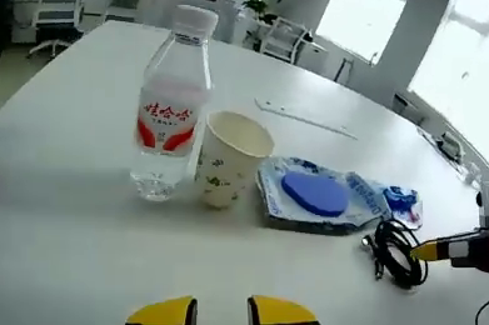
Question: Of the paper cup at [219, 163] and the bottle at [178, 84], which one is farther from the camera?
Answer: the paper cup

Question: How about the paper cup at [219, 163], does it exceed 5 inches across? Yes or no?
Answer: no

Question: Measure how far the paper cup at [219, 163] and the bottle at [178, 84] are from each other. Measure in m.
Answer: 0.08 metres

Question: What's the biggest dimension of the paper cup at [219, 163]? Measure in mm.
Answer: 95 millimetres

